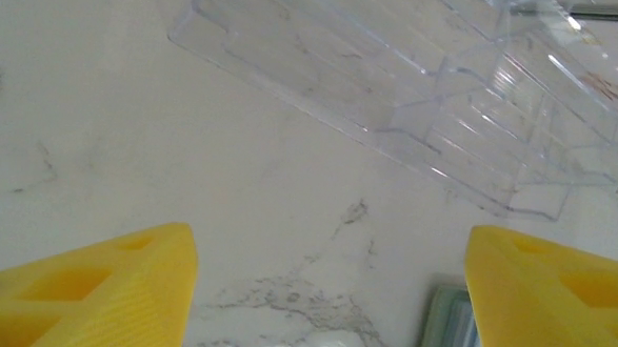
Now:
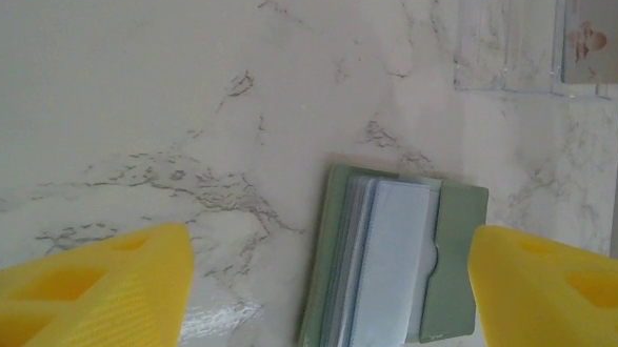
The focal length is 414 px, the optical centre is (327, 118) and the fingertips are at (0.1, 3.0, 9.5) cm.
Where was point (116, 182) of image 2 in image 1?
[242, 304]
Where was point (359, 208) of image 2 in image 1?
[463, 336]
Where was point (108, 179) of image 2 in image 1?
[237, 301]
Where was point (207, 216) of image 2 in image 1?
[316, 335]
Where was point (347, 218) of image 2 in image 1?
[449, 344]
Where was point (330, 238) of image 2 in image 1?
out of view
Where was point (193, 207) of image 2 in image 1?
[304, 327]
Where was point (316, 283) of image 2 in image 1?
out of view
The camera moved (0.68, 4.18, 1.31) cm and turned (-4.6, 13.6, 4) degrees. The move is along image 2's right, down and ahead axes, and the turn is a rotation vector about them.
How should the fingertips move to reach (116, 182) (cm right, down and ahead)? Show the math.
In image 1: (242, 304)
Lens distortion: small
With the camera's turn undone = (242, 304) rotated by (4.6, -13.6, -4) degrees = (150, 287)
Disparity in y = 287 - 182 = 105 px
Pixels from centre = 287 - 118 = 169 px
Depth = (focal length × move down - pixels from centre × move ahead) / disparity = (414 × 4.18 - 169 × 1.31) / 105 = (1730.52 - 221.39) / 105 = 1509.13 / 105 = 14.4 cm
Right of the camera = (x - centre x) × depth / focal length = (116 - 327) × 14.4 / 414 = -7.3 cm
Down from the camera = (y - centre y) × depth / focal length = (182 - 118) × 14.4 / 414 = 2.2 cm
From the fingertips = (right, down, depth) - fingertips = (-7.3, 2.2, 14.4) - (0.1, 3.0, 9.5) = (-7.4, -0.8, 4.9) cm
Would closing now pinch that exact spot? no
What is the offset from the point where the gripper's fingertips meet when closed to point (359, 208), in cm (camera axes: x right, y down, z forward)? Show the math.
In image 1: (463, 336)
Lens distortion: small
With the camera's turn undone = (463, 336) rotated by (4.6, -13.6, -4) degrees = (370, 280)
Disparity in y = 280 - 208 = 72 px
Pixels from centre = 280 - 118 = 162 px
Depth = (focal length × move down - pixels from centre × move ahead) / disparity = (414 × 4.18 - 162 × 1.31) / 72 = (1730.52 - 212.22) / 72 = 1518.3 / 72 = 21.1 cm
Right of the camera = (x - centre x) × depth / focal length = (359 - 327) × 21.1 / 414 = 1.6 cm
Down from the camera = (y - centre y) × depth / focal length = (208 - 118) × 21.1 / 414 = 4.6 cm
From the fingertips = (right, down, depth) - fingertips = (1.6, 4.6, 21.1) - (0.1, 3.0, 9.5) = (1.5, 1.6, 11.6) cm
Would closing now pinch that exact spot? no
